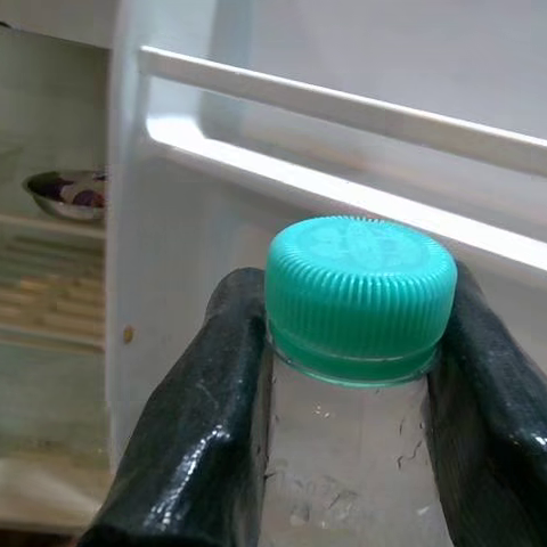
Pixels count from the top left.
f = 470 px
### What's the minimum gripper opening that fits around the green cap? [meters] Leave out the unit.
0.028

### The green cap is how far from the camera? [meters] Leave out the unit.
0.062

